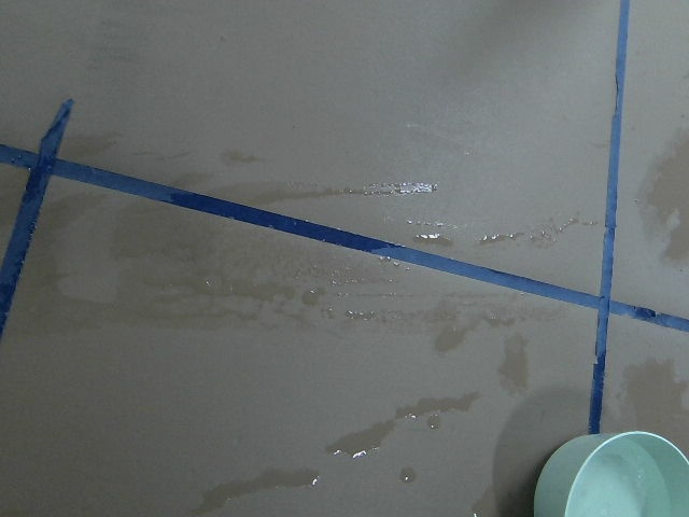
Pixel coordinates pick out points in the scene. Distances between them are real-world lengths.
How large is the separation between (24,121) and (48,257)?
0.256 ft

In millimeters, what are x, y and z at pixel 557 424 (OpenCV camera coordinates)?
(153, 118, 360)

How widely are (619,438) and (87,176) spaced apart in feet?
1.258

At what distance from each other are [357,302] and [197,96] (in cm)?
16.3

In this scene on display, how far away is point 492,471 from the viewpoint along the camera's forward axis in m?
0.340

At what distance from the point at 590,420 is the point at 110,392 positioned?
328mm

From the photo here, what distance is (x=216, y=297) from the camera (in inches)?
11.73

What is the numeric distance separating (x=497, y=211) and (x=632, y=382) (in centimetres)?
17.2

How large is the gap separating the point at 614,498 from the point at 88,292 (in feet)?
1.235

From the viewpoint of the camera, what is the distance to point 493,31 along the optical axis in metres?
0.385

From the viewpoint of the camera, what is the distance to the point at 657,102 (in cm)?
43.0

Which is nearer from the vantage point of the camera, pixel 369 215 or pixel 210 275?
pixel 210 275

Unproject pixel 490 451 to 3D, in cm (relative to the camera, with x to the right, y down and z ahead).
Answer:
(9.9, 13.0, 34.1)

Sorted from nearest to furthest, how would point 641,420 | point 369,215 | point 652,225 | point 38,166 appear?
point 38,166 < point 369,215 < point 641,420 < point 652,225

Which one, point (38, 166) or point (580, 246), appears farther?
point (580, 246)

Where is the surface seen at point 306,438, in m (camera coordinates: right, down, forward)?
(-0.024, 0.108, 0.304)

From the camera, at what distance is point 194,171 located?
30.3 centimetres

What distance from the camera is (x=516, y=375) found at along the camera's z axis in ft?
1.164

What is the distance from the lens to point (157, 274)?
0.949ft

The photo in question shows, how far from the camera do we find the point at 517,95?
1.262 feet

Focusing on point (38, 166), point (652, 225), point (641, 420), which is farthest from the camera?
point (652, 225)

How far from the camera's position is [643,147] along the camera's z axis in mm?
419
